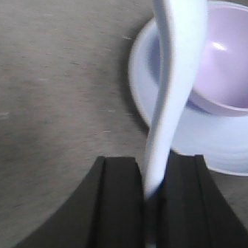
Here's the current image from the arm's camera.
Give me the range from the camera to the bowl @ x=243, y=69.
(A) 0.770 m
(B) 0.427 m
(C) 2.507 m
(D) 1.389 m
B
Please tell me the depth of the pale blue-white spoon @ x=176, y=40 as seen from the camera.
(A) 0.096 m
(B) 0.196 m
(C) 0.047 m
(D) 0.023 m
A
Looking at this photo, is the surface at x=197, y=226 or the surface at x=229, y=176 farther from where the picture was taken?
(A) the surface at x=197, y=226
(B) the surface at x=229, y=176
B
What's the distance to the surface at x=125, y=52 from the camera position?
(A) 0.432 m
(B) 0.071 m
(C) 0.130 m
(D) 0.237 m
A
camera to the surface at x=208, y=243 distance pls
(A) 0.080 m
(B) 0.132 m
A
